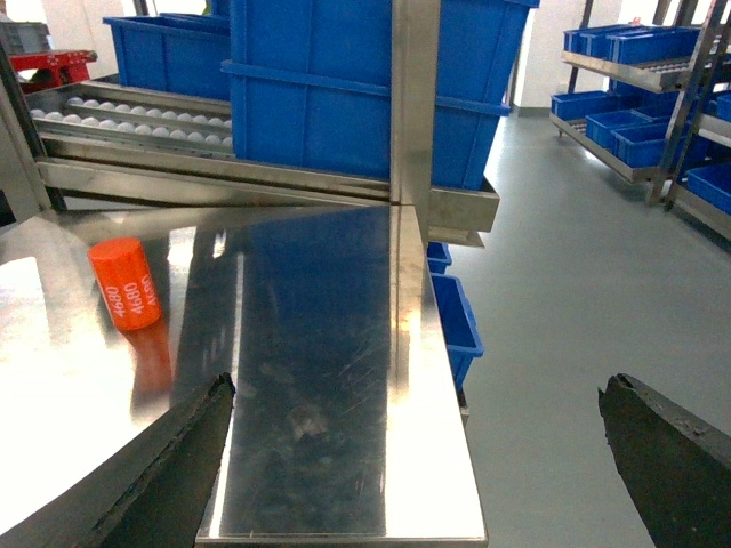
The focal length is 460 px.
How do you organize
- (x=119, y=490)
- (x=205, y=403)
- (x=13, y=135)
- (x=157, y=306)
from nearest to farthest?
(x=119, y=490) < (x=205, y=403) < (x=157, y=306) < (x=13, y=135)

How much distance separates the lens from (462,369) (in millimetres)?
1109

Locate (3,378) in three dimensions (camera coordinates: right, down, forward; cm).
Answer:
(-32.9, 8.4, 40.4)

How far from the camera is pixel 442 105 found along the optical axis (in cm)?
74.7

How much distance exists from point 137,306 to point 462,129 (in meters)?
0.579

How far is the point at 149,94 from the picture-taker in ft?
3.735

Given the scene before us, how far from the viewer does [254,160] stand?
82.5 centimetres

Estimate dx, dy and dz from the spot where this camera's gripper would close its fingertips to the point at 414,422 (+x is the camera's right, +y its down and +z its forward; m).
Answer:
(0.023, 0.086, 0.256)

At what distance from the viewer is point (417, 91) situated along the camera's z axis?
66.2cm

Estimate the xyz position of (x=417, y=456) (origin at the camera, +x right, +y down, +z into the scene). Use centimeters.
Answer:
(3.2, 12.5, 33.0)

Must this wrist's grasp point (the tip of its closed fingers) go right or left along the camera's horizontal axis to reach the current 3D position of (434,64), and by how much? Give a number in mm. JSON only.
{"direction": "right", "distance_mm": 78}

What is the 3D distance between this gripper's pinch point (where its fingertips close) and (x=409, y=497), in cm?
23.4

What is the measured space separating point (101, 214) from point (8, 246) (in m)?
0.136

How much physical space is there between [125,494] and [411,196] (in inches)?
28.01

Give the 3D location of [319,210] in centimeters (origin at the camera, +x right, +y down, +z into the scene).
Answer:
(-8.9, -12.1, 75.2)

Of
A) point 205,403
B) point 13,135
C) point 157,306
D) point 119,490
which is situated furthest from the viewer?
point 13,135

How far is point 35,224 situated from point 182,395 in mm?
522

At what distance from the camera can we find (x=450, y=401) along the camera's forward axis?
379 mm

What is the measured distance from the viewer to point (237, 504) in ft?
0.977

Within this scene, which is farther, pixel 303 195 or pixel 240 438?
pixel 303 195

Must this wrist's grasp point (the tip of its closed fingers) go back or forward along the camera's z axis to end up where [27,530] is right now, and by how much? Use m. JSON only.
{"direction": "back", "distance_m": 0.039}

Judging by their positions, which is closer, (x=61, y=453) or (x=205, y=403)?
(x=205, y=403)

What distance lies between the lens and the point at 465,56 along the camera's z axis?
0.719 metres

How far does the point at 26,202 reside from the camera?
750 mm

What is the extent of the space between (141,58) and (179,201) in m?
0.628

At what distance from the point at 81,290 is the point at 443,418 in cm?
44.7

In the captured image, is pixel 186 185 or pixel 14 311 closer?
pixel 14 311
